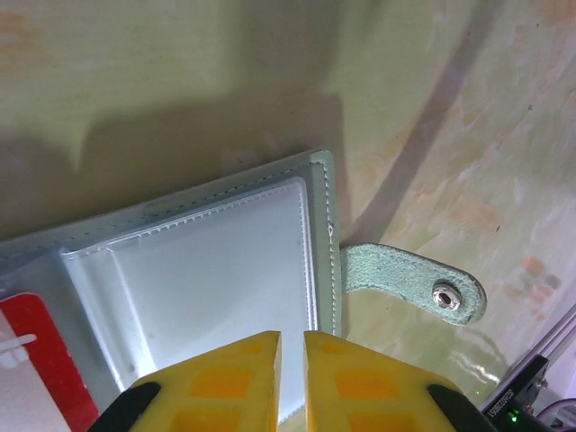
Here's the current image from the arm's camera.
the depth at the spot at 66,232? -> about 7.7 centimetres
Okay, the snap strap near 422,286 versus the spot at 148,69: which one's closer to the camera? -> the spot at 148,69
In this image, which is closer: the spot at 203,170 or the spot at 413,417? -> the spot at 413,417
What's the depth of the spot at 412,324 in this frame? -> about 19.3 centimetres
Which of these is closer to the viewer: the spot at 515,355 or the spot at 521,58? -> the spot at 521,58
